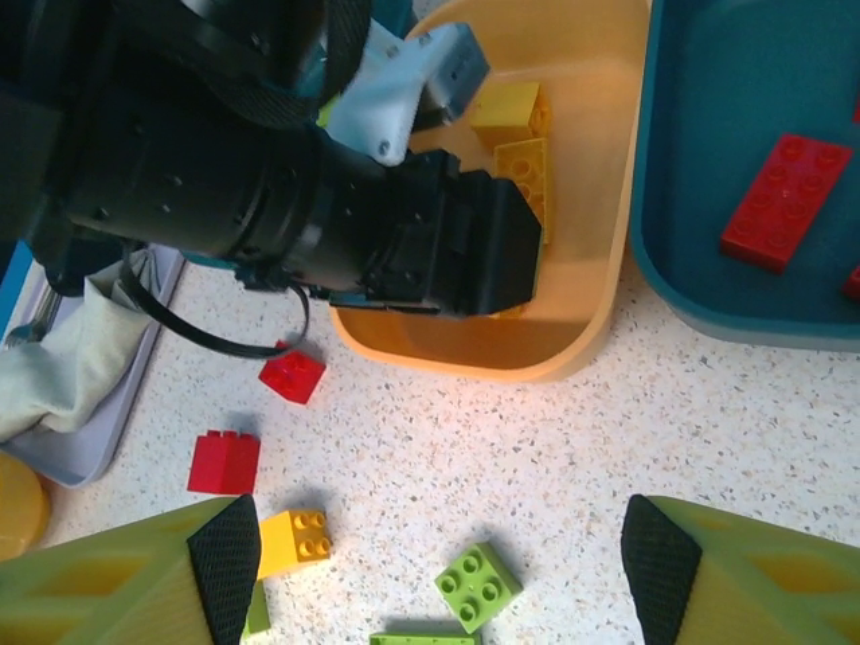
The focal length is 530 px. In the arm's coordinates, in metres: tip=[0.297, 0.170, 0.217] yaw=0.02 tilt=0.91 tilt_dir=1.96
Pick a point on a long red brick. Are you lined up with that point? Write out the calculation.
Long red brick: at (784, 195)
Where the gripper would land if it went straight down: (611, 525)
Error right in the image ≈ 0.105 m
Error up in the image ≈ 0.150 m
Image right, in the arm's axes = (cos(yaw), sin(yaw)) = (cos(0.02), sin(0.02)) = (1.000, 0.020)
Image up, in the arm's axes = (-sin(yaw), cos(yaw)) = (-0.020, 1.000)
Move = error right × image right + error up × image up = 0.105 × (1.000, 0.020) + 0.150 × (-0.020, 1.000) = (0.102, 0.152) m
Target = tip + move = (0.297, 0.170) + (0.102, 0.152) = (0.399, 0.322) m
Length of the move = √(0.102² + 0.152²) = 0.183 m
Lined up (within 0.02 m)? 0.183 ≥ 0.02, so no
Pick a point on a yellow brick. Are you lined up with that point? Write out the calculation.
Yellow brick: at (300, 538)
Where the gripper would land if it went straight down: (611, 525)
Error right in the image ≈ -0.178 m
Error up in the image ≈ -0.004 m
Image right, in the arm's axes = (cos(yaw), sin(yaw)) = (cos(0.02), sin(0.02)) = (1.000, 0.020)
Image up, in the arm's axes = (-sin(yaw), cos(yaw)) = (-0.020, 1.000)
Move = error right × image right + error up × image up = -0.178 × (1.000, 0.020) + (-0.004) × (-0.020, 1.000) = (-0.178, -0.008) m
Target = tip + move = (0.297, 0.170) + (-0.178, -0.008) = (0.119, 0.162) m
Length of the move = √((-0.178)² + (-0.008)²) = 0.178 m
Lined up (within 0.02 m)? 0.178 ≥ 0.02, so no
